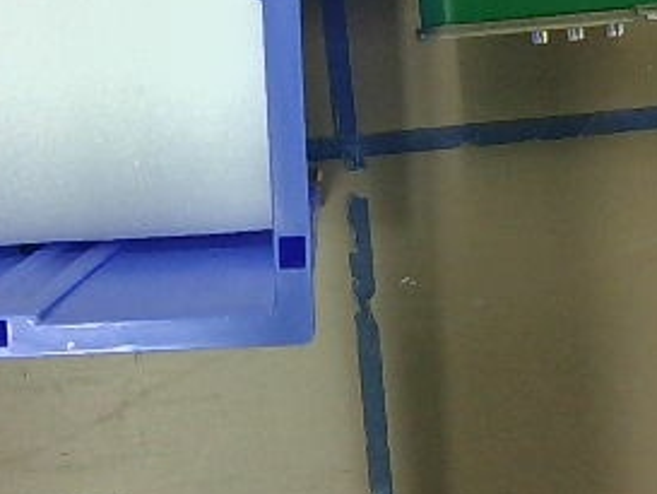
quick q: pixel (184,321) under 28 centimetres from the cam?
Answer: no
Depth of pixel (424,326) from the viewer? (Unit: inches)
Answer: 19.7 inches
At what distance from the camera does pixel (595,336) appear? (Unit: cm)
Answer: 49.9 centimetres
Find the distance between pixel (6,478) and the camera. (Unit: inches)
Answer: 20.3 inches
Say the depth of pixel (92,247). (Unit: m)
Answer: 0.459 metres
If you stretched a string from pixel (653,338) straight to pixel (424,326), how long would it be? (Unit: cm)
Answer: 10.2 centimetres
